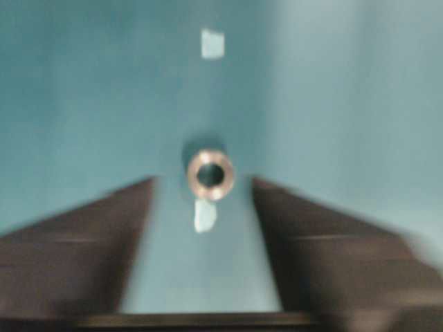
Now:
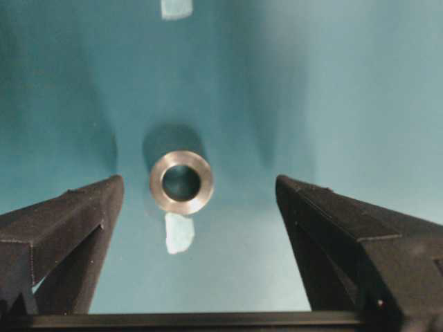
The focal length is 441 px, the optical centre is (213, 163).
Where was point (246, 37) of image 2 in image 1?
[260, 72]
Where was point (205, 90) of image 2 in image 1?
[230, 110]
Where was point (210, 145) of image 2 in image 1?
[231, 150]
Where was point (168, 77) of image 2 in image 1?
[203, 99]
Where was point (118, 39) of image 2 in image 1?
[168, 70]
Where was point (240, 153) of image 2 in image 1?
[253, 157]
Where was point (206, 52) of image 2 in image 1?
[231, 82]
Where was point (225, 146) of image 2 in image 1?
[243, 151]
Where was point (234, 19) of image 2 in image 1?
[252, 59]
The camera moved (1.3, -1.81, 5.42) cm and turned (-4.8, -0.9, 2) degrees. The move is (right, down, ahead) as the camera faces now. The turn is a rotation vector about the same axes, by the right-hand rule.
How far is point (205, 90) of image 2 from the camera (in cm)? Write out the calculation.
Same point in image 1: (230, 110)
Lens distortion: small
Without the rotation = (230, 110) rotated by (4.8, 0.9, -2) degrees = (235, 71)
Disparity in x = 235 - 205 = 30 px
Pixels from centre = 235 - 213 = 22 px
Depth = (focal length * move right - pixels from centre * move ahead) / disparity = (441 * 1.3 - 22 * 5.42) / 30 = (573.3 - 119.24) / 30 = 454.06 / 30 = 15.1 cm
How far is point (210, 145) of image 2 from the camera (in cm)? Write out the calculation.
Same point in image 1: (231, 150)
Lens distortion: small
Without the rotation = (231, 150) rotated by (4.8, 0.9, -2) degrees = (237, 112)
Disparity in y = 112 - 145 = -33 px
Pixels from centre = 112 - 163 = -51 px
Depth = (focal length * move down - pixels from centre * move ahead) / disparity = (441 * (-1.81) - (-51) * 5.42) / (-33) = (-798.21 - (-276.42)) / (-33) = -521.79 / (-33) = 15.8 cm
